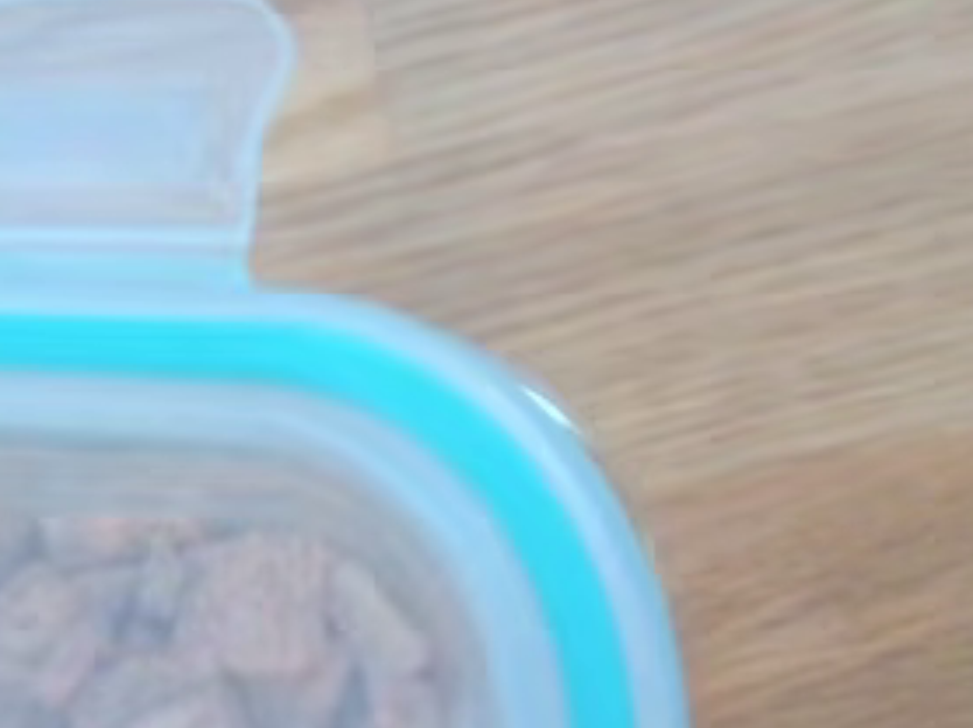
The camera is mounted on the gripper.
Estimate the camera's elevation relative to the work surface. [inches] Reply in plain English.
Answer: The lens's height over the work surface is 11.1 in.
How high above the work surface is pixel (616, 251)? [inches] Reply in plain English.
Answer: Measured up from the work surface, pixel (616, 251) is at 0.0 in.
